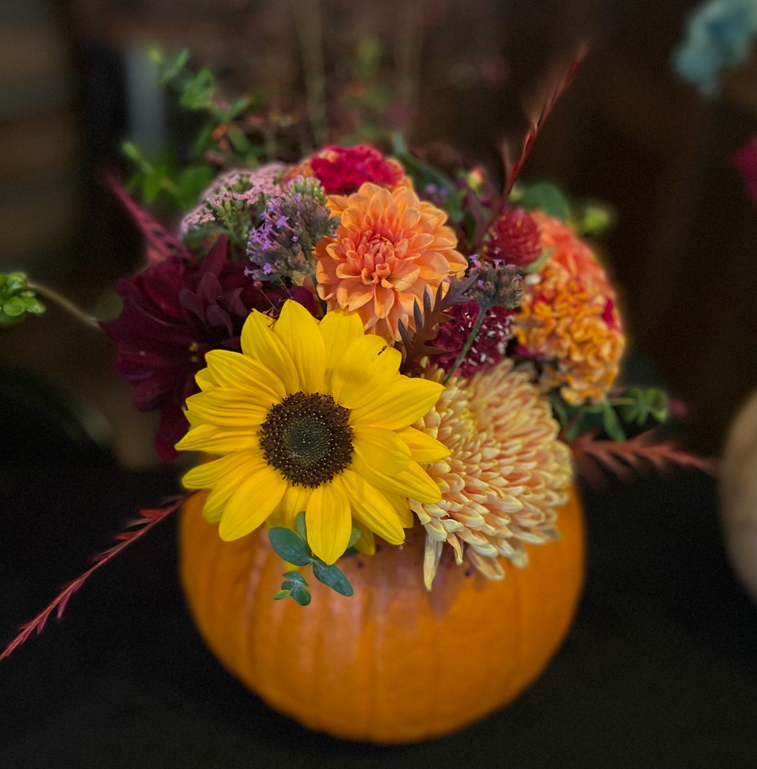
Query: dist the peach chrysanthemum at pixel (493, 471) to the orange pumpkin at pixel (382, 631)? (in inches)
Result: 5 inches.
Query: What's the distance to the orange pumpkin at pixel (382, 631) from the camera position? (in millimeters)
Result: 613 millimeters.
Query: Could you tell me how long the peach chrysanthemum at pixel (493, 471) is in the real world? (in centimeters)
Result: 11 centimeters.
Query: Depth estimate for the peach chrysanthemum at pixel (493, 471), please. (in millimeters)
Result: 544 millimeters.
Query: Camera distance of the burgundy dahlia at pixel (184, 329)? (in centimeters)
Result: 54 centimeters.
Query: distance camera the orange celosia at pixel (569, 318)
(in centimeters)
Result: 58 centimeters.
